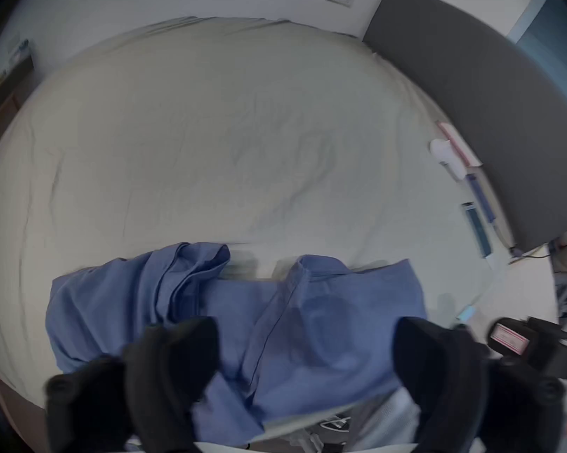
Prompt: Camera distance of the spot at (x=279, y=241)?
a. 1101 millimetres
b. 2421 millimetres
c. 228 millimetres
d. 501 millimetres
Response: c

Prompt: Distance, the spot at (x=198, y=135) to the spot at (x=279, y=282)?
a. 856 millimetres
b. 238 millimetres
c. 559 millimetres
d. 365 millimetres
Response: b

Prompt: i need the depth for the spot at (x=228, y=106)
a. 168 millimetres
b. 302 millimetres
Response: b

